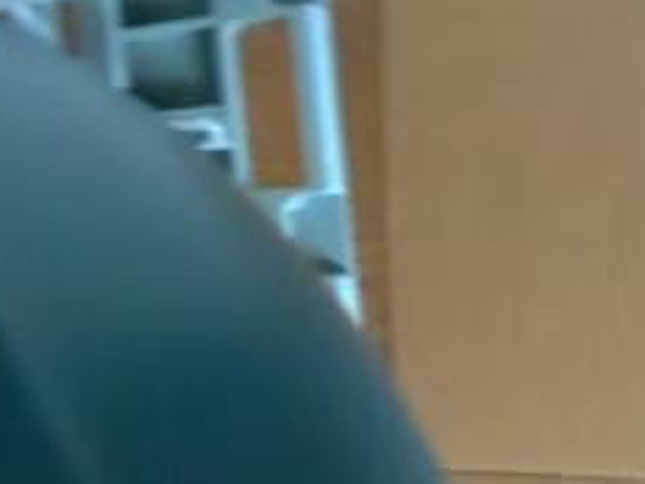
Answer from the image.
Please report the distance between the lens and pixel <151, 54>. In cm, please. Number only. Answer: 36.1
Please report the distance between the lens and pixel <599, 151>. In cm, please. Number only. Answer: 50.2
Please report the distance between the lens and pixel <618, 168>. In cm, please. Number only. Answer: 49.6
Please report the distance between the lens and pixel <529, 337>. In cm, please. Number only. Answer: 52.5
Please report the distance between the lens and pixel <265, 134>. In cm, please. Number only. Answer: 34.7
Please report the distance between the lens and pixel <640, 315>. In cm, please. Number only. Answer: 48.7
